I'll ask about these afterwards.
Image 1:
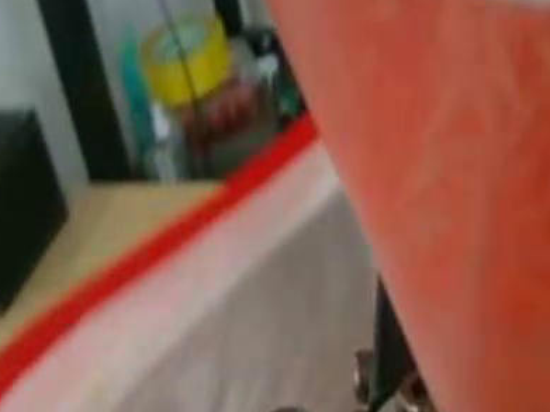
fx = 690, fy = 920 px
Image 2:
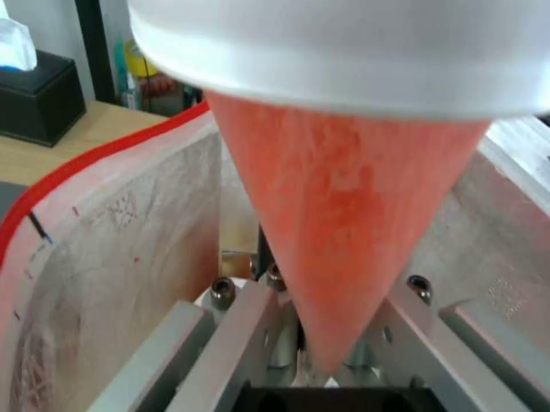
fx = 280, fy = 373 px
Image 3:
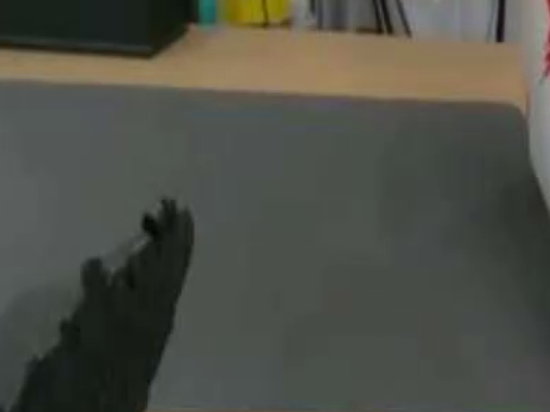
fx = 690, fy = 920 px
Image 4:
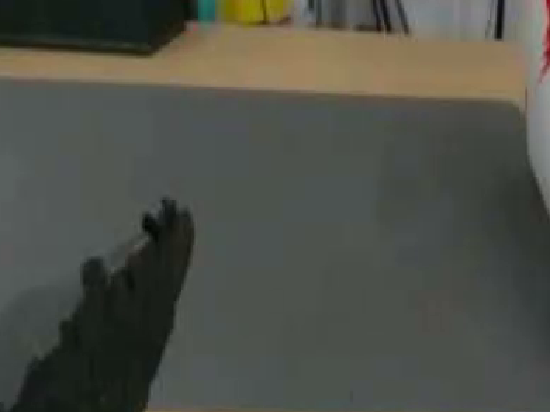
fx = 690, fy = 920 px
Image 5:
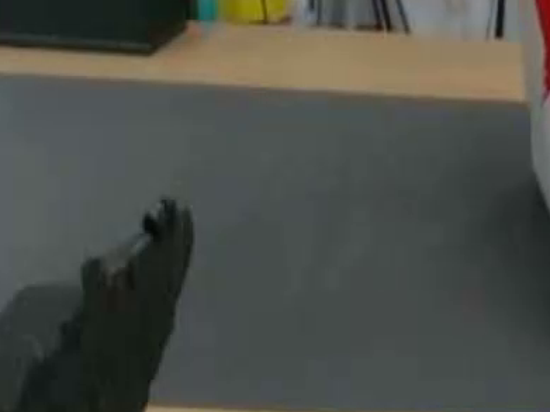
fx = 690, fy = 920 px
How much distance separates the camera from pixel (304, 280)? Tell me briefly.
Pixel (304, 280) appears at a camera distance of 39.0cm.
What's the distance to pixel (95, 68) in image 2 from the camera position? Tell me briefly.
Pixel (95, 68) in image 2 is at a depth of 77.3cm.
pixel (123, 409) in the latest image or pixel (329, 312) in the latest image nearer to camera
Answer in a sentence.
Of pixel (123, 409) in the latest image and pixel (329, 312) in the latest image, nearest the camera position is pixel (123, 409) in the latest image.
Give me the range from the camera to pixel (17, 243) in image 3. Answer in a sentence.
The camera sees pixel (17, 243) in image 3 at a depth of 43.6cm.
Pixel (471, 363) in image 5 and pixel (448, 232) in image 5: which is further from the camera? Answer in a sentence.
For pixel (471, 363) in image 5 versus pixel (448, 232) in image 5, the deeper object is pixel (448, 232) in image 5.
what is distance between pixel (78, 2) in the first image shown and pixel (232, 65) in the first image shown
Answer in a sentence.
The segment joining pixel (78, 2) in the first image shown and pixel (232, 65) in the first image shown has a length of 22.9cm.
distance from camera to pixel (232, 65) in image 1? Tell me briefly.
Pixel (232, 65) in image 1 lies at roughly 101.4cm from the camera.
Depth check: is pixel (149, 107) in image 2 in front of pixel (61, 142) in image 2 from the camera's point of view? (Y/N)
N
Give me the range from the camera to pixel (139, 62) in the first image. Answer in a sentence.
The distance between the lens and pixel (139, 62) in the first image is 100.0cm.
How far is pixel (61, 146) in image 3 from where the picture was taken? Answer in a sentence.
Relative to the camera, pixel (61, 146) in image 3 sits at a depth of 55.5cm.
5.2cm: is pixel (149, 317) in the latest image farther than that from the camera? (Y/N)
Y
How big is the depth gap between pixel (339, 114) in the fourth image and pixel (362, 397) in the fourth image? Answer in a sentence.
Seen from the camera, pixel (339, 114) in the fourth image lies further off than pixel (362, 397) in the fourth image by about 30.4cm.
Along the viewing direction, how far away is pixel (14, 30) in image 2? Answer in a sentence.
Along the camera's viewing axis, pixel (14, 30) in image 2 is 49.7cm out.
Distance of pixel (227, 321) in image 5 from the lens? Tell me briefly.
The camera is separated from pixel (227, 321) in image 5 by 36.3cm.
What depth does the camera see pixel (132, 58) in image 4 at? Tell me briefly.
From the lens, pixel (132, 58) in image 4 is about 73.5cm away.
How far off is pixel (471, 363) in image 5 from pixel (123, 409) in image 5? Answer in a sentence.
In the real scene, pixel (123, 409) in image 5 and pixel (471, 363) in image 5 are separated by 24.8cm, point to point.
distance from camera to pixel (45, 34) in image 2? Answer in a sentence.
The estimated depth of pixel (45, 34) in image 2 from the camera is 67.7cm.
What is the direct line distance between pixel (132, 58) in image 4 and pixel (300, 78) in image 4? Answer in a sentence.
Going straight from pixel (132, 58) in image 4 to pixel (300, 78) in image 4 covers 17.1cm.
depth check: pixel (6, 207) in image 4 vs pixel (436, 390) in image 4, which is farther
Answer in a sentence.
For pixel (6, 207) in image 4 versus pixel (436, 390) in image 4, the deeper object is pixel (6, 207) in image 4.
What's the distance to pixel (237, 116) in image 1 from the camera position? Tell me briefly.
Pixel (237, 116) in image 1 is at a depth of 100.0cm.
